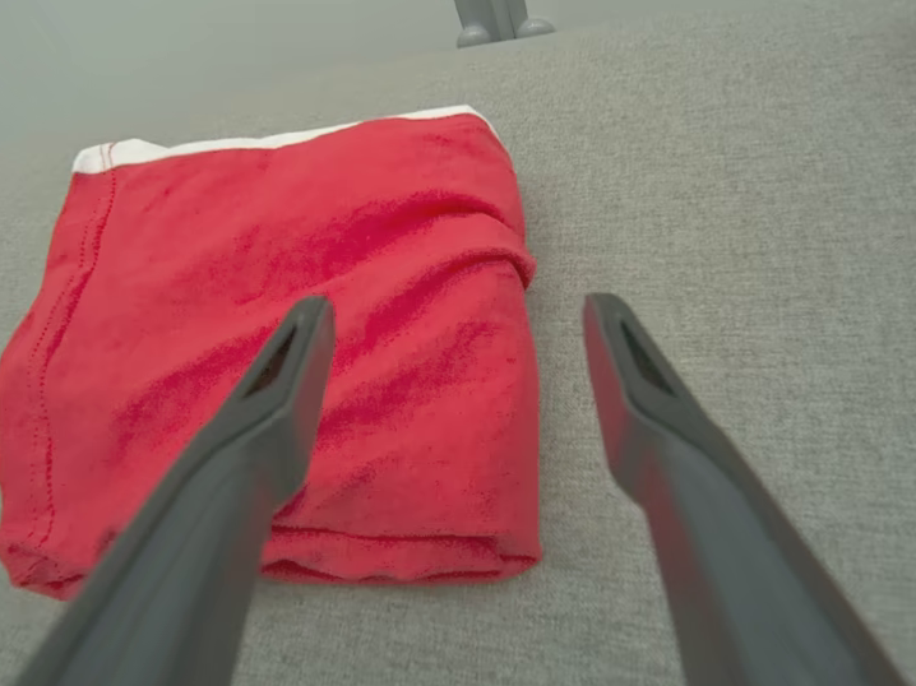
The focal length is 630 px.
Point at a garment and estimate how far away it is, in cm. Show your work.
Position in the image: (364, 216)
Edge pixels: (0, 363), (531, 341)
Size in the image = sqrt((531 - 0)^2 + (363 - 341)^2) = 531 px
Actual size: about 16.5 cm
Depth = focal length * actual size / size in the image = 630 * 16.5 / 531 = 19.6 cm
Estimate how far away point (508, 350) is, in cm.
17.3
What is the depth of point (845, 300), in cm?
18.7
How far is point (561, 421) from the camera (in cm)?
18.8
